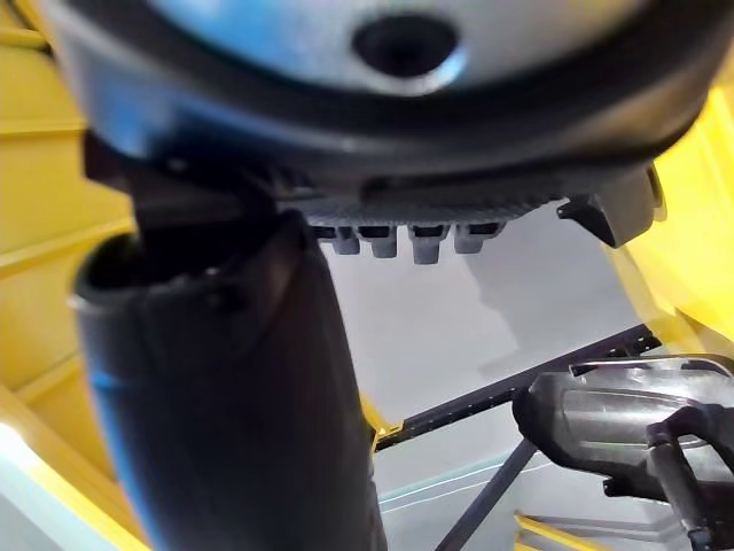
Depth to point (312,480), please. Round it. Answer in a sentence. I'd say 6 centimetres.
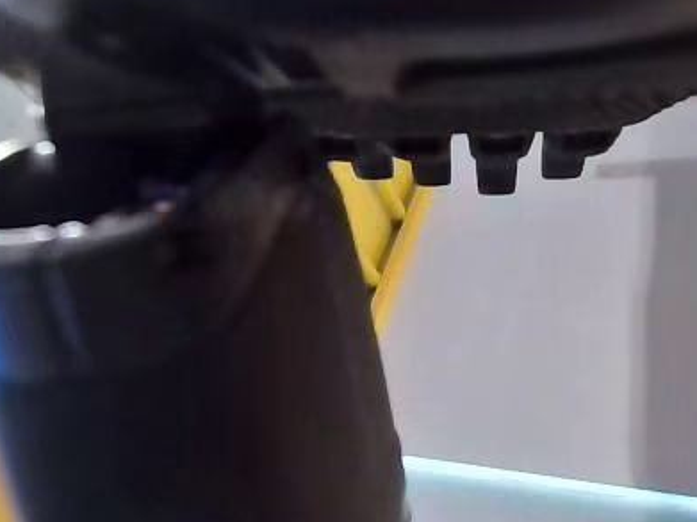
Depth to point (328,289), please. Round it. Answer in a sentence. I'd say 6 centimetres.
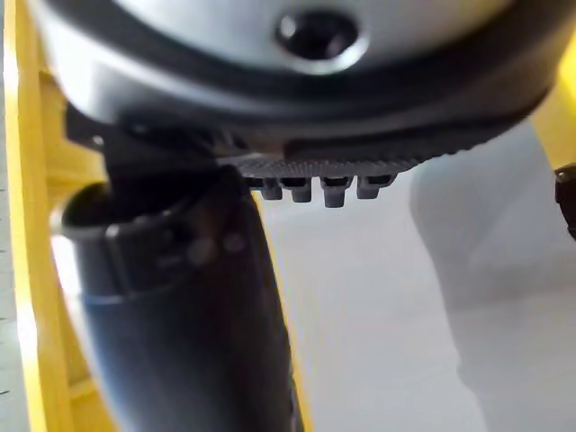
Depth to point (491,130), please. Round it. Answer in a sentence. I'd say 6 centimetres.
